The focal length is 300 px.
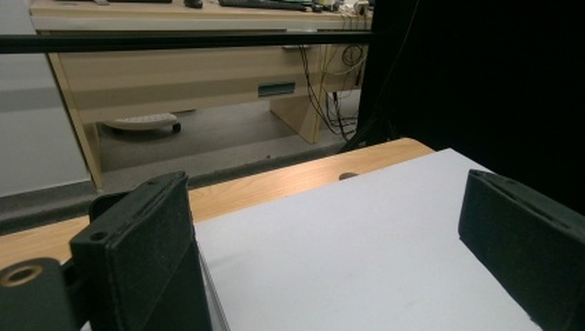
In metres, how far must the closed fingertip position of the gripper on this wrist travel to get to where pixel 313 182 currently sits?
0.417

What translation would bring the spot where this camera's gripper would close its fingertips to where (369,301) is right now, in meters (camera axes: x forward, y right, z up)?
(0.208, 0.072, -0.141)

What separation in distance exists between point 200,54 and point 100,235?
139.9 cm

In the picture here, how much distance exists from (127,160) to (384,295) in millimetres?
1616

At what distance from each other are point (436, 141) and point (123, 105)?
4.923 feet

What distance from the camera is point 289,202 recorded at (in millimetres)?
446

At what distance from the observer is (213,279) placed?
326 mm

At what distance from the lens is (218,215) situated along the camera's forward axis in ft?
1.433

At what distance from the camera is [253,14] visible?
1.317 metres

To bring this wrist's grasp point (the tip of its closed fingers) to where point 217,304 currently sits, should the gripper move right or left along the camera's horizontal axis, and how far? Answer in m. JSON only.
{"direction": "left", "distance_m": 0.087}

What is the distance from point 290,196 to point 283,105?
5.610 feet

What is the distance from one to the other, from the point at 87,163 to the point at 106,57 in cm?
47.2

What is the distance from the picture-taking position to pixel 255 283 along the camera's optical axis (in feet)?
1.071

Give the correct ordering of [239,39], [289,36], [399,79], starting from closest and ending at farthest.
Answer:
[239,39] → [289,36] → [399,79]

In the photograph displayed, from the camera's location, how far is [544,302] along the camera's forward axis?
69 mm

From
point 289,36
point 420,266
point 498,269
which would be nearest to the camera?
point 498,269

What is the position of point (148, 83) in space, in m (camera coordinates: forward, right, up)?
(1.273, -0.617, 0.348)

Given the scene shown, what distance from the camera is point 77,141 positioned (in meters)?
1.233

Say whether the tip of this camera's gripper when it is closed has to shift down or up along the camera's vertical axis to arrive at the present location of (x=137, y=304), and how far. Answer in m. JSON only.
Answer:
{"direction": "down", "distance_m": 0.023}

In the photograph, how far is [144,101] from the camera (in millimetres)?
1305

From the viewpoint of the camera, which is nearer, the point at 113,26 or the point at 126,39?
the point at 126,39

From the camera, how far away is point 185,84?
4.449 ft

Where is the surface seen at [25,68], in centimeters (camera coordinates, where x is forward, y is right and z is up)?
(101.3, -91.3, 33.0)

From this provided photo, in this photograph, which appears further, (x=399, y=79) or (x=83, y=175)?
(x=399, y=79)

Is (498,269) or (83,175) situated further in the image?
(83,175)

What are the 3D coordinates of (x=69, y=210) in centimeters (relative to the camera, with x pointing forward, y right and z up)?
(127.0, -95.6, -19.7)

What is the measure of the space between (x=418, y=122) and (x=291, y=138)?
30.40 inches
